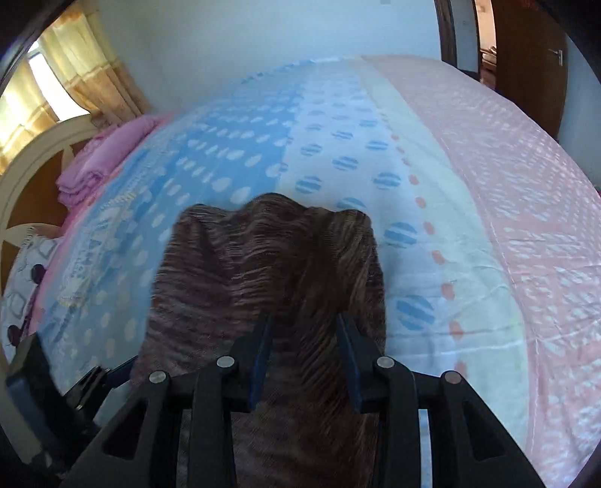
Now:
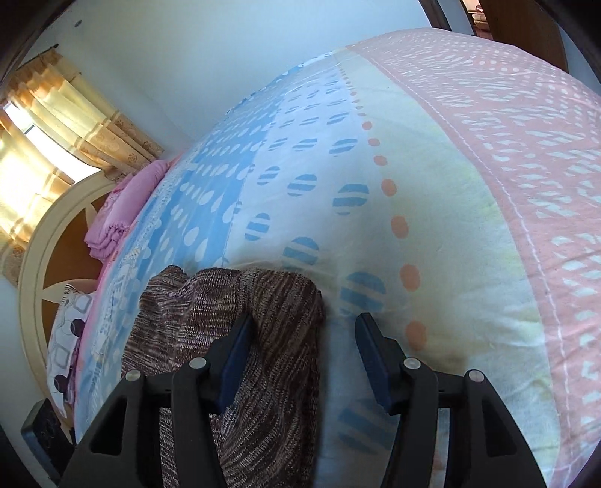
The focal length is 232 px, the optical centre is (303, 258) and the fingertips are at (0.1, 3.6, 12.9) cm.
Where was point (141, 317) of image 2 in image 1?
[178, 241]
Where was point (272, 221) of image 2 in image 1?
[323, 182]
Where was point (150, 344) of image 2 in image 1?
[194, 267]
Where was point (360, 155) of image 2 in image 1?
[391, 156]
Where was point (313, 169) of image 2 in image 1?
[353, 155]
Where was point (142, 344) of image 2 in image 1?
[183, 266]
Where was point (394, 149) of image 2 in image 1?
[416, 158]
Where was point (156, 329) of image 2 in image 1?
[202, 252]
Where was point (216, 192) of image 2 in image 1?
[247, 152]
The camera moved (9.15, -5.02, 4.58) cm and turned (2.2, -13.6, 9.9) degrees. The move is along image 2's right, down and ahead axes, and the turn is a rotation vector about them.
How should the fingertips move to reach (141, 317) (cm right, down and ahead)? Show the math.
Same point in image 1: (178, 241)
Lens distortion: too large to triangulate
Depth by eye: about 18.6 cm
Right of the camera: about -16.2 cm
Down from the camera: about 5.9 cm
Offset = (right, down, depth) - fingertips = (-16.2, 5.9, 18.6) - (0.1, 3.6, 12.9) = (-16.3, 2.3, 5.7) cm
Is that point where the fingertips would close? no
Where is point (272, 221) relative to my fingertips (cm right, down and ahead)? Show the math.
Same point in image 1: (323, 182)
Lens distortion: small
Corrected for the turn = (323, 182) rotated by (-2.2, 13.6, -9.9) degrees = (366, 181)
Parallax in x = 366 - 272 = 94 px
Pixels from centre = 366 - 303 = 63 px
Depth = (focal length * move right - pixels from centre * move ahead) / parallax = (232 * 9.15 - 63 * 4.58) / 94 = (2122.8 - 288.54) / 94 = 1834.26 / 94 = 19.5 cm
Right of the camera = (x - centre x) * depth / focal length = (272 - 303) * 19.5 / 232 = -2.6 cm
Down from the camera = (y - centre y) * depth / focal length = (221 - 258) * 19.5 / 232 = -3.1 cm
Offset = (right, down, depth) - fingertips = (-2.6, -3.1, 19.5) - (0.1, 3.6, 12.9) = (-2.7, -6.7, 6.6) cm
Is that point where the fingertips would close? no
